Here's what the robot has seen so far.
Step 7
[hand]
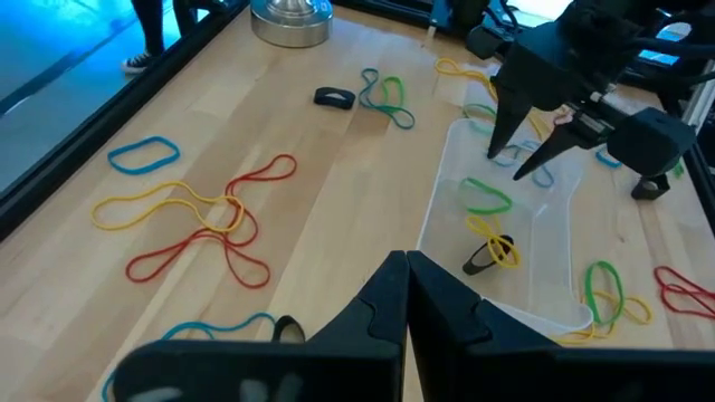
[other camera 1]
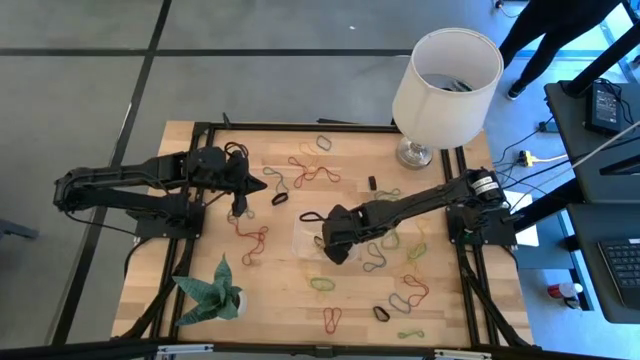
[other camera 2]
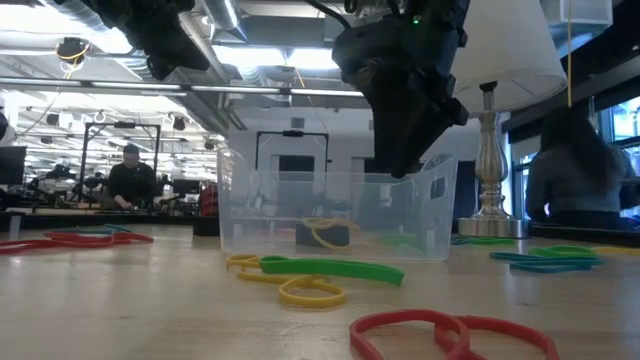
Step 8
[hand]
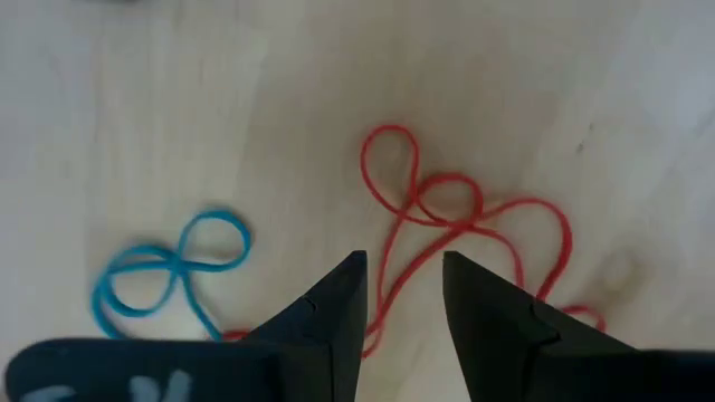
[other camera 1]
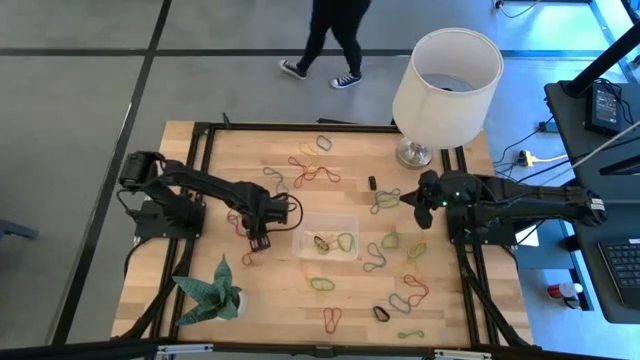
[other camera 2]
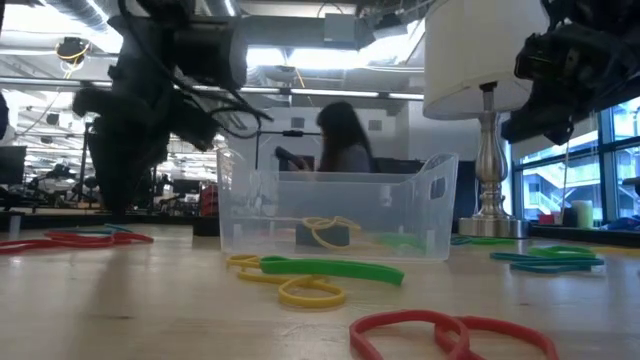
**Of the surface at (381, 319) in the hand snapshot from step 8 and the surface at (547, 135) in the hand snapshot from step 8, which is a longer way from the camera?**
the surface at (381, 319) in the hand snapshot from step 8

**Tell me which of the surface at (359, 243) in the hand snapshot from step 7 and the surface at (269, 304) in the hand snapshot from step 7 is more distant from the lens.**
the surface at (359, 243) in the hand snapshot from step 7

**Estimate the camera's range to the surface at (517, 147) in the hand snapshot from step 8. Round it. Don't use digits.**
five inches

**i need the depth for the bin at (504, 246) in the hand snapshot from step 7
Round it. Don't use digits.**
fourteen inches

